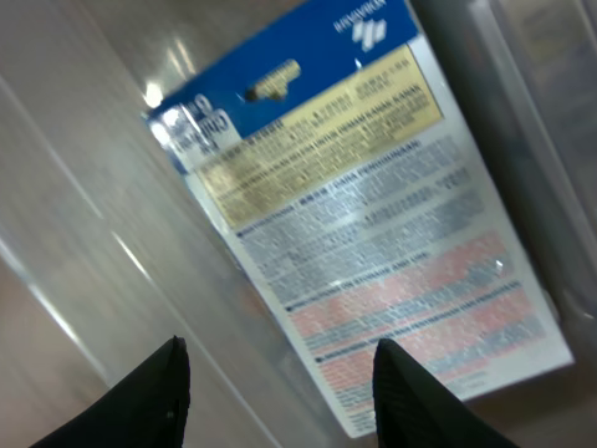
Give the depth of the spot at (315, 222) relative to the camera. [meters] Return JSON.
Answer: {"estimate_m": 0.156}
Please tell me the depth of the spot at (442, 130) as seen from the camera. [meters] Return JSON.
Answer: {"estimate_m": 0.141}
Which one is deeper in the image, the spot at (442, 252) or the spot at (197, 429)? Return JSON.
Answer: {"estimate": "spot at (197, 429)"}
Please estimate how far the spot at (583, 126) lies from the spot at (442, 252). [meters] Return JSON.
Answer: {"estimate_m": 0.078}
